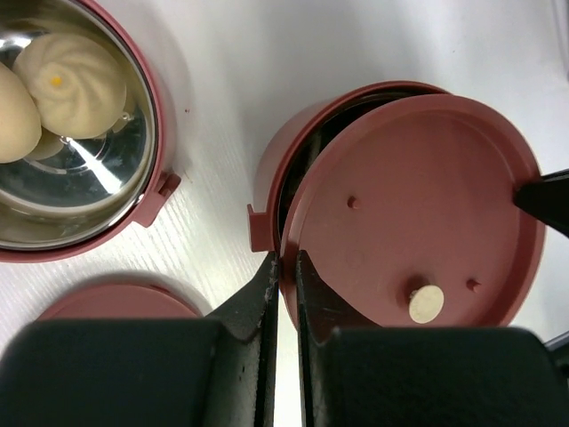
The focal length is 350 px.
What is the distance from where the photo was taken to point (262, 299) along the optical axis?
92 millimetres

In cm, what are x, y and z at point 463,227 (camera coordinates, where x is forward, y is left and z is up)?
(18.1, -9.1, -0.6)

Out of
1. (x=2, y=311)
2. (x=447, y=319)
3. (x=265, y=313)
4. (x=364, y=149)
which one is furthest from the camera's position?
(x=2, y=311)

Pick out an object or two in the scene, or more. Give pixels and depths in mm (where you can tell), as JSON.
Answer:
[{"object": "open bowl", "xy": [153, 133], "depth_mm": 189}, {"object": "filled bowl", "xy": [265, 190]}]

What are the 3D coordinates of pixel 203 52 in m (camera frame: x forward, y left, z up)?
(0.237, 0.059, 0.111)

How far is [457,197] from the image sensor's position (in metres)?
0.18

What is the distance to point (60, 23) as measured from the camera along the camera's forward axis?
199 millimetres

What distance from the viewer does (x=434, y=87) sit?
0.579 ft

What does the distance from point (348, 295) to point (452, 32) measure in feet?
0.76

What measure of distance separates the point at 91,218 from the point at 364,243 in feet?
0.57

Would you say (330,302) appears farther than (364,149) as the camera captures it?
No

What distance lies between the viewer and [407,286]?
177mm

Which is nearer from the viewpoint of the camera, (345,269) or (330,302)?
(330,302)

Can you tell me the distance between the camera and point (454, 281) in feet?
0.61

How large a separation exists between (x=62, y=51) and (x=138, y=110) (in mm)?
51

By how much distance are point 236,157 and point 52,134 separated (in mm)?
119

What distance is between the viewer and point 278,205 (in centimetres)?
15.9

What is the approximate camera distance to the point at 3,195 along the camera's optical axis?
0.716ft
